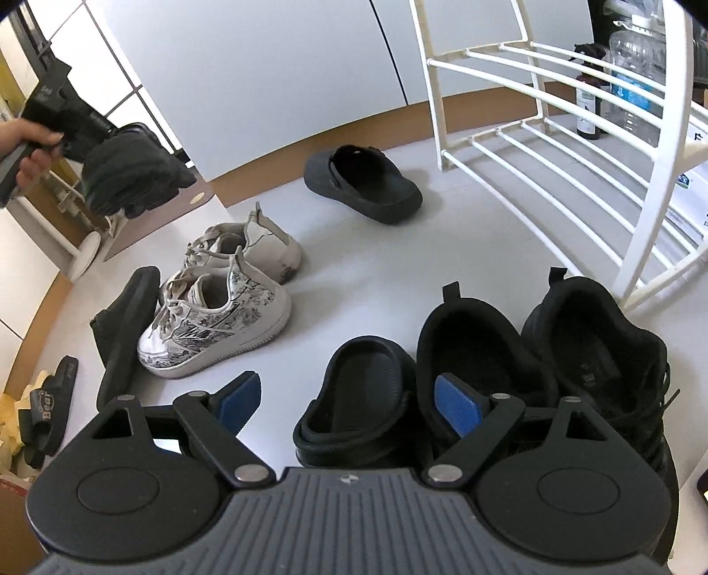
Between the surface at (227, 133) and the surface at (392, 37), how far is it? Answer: It comes to 35.1 cm.
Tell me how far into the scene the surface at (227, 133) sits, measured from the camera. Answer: I'd estimate 54.3 cm.
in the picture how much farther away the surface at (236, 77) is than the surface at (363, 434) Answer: Close to 24.2 cm.
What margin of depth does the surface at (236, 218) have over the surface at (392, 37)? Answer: The surface at (236, 218) is farther by 23.5 cm.
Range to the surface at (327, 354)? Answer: 37.1 cm or so.
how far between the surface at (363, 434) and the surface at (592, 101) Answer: Straight line: 61.0 cm.
